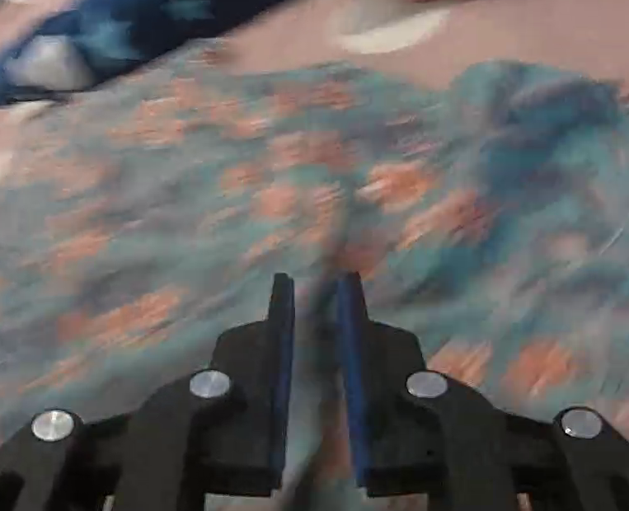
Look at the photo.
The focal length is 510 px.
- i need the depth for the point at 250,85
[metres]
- 0.240 metres
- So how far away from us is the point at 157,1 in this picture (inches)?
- 12.9 inches
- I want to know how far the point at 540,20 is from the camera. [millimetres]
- 176 millimetres
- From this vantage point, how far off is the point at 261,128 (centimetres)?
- 22.2 centimetres
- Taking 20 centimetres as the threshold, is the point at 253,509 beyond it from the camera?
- no
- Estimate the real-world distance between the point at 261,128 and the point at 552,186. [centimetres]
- 13.4 centimetres
